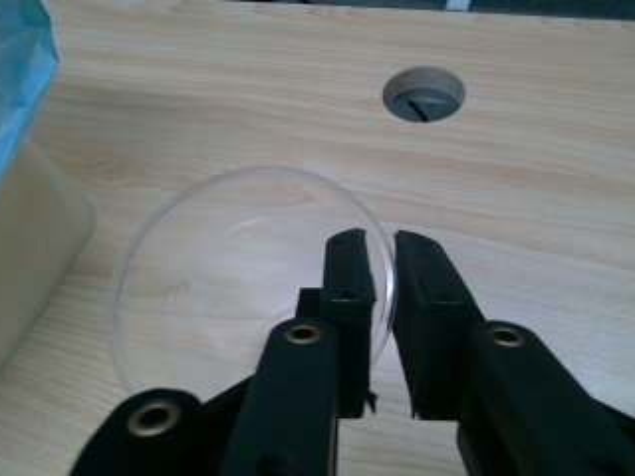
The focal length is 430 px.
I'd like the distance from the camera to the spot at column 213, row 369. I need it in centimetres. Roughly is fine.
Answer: 17
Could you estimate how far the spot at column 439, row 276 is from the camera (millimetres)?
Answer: 84
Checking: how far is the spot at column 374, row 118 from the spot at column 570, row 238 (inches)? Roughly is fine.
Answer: 5
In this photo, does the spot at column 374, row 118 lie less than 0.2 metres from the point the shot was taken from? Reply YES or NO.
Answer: NO
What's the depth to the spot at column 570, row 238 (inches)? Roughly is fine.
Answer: 8
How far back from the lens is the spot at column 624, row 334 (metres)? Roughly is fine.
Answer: 0.17
